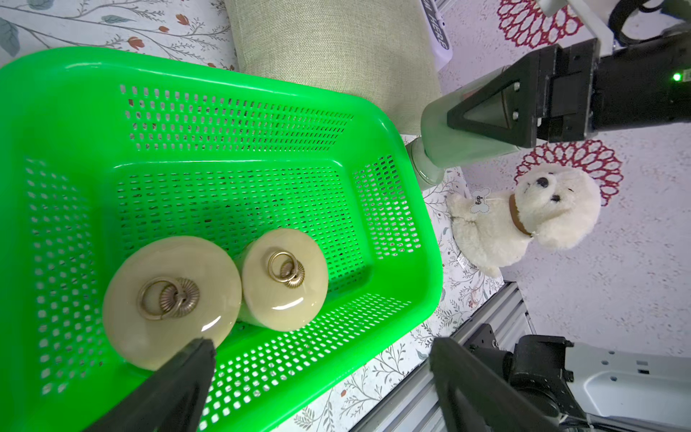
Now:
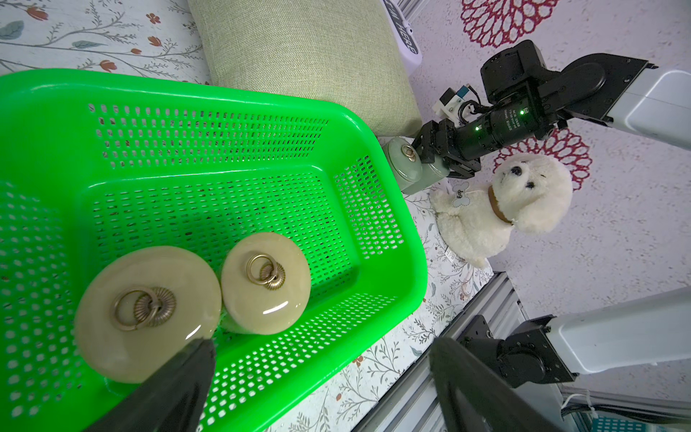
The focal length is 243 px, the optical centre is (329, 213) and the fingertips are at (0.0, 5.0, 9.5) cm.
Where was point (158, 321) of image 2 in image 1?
[183, 312]
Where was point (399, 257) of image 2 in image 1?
[415, 262]
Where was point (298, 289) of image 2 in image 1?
[315, 288]
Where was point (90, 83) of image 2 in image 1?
[123, 64]
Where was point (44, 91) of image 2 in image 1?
[78, 70]
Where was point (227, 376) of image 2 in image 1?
[240, 366]
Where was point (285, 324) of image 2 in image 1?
[301, 322]
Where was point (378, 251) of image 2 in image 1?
[393, 253]
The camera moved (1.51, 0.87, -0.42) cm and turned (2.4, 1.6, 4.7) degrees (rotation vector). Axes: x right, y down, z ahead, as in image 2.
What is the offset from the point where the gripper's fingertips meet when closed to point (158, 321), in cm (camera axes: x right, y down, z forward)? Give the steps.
Match in image 1: (183, 312)
Lens distortion: small
Without the rotation = (183, 312) rotated by (-2.4, -1.6, -4.7) degrees = (180, 338)
Shift in x = 180 - 158 = 22 px
Pixels from centre = 180 - 329 = -149 px
Depth = (focal length × move right - pixels from centre × move ahead) / shift = (243 × 1.51 - (-149) × (-0.42)) / 22 = (366.93 - 62.58) / 22 = 304.35 / 22 = 13.8 cm
Right of the camera ≈ -9.7 cm
Down from the camera ≈ 5.8 cm
Offset = (right, down, depth) - fingertips = (-9.7, 5.8, 13.8) - (0.0, 5.0, 9.5) = (-9.7, 0.8, 4.3) cm
Between the fingers? no
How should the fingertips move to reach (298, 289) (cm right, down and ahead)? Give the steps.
Match in image 1: (315, 288)
Lens distortion: small
Without the rotation = (315, 288) rotated by (-2.4, -1.6, -4.7) degrees = (315, 301)
Shift in x = 315 - 298 = 17 px
Pixels from centre = 315 - 329 = -14 px
Depth = (focal length × move right - pixels from centre × move ahead) / shift = (243 × 1.51 - (-14) × (-0.42)) / 17 = (366.93 - 5.88) / 17 = 361.05 / 17 = 21.2 cm
Right of the camera ≈ -2.8 cm
Down from the camera ≈ 6.3 cm
Offset = (right, down, depth) - fingertips = (-2.8, 6.3, 21.2) - (0.0, 5.0, 9.5) = (-2.8, 1.3, 11.7) cm
Between the fingers? no
